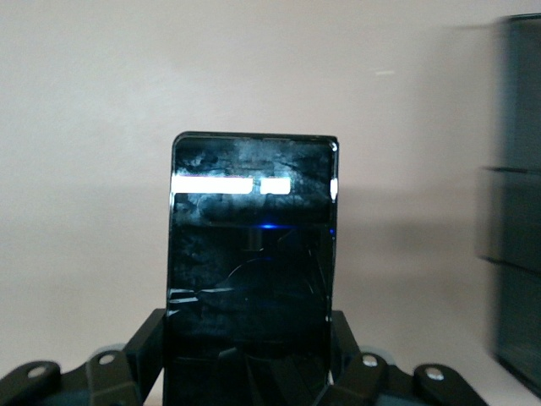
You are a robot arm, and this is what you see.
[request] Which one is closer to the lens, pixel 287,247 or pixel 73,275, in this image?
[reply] Pixel 287,247.
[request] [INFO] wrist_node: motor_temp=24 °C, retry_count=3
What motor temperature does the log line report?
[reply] The log line reports a motor temperature of 24 °C.
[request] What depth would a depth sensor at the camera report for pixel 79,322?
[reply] 312 millimetres.
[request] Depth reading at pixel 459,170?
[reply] 304 millimetres.
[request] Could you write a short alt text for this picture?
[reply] A shiny, dark, rounded-corner slab stands upright between two black gripper fingers in front of a pale background.
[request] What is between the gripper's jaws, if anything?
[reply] A glossy black rectangular object
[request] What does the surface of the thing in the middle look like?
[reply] It is shiny and smudged, with bright white reflections and a small blue glow.
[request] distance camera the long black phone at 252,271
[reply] 137 millimetres.
